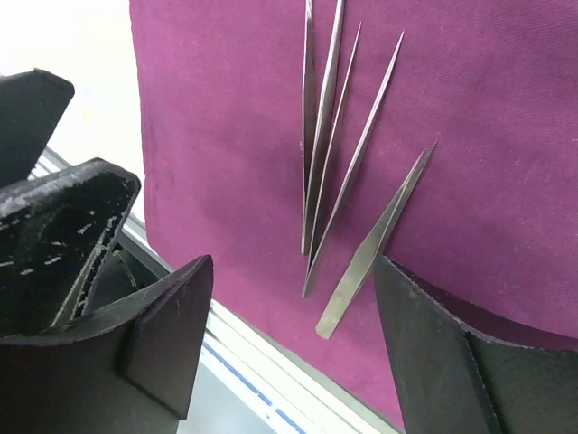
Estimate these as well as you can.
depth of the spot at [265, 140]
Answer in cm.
About 18.3 centimeters.
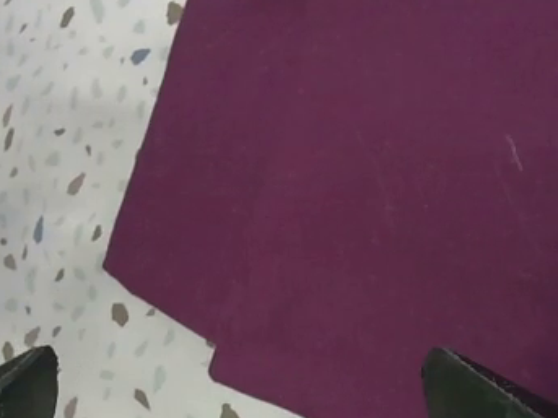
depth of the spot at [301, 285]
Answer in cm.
About 32.0 centimeters.
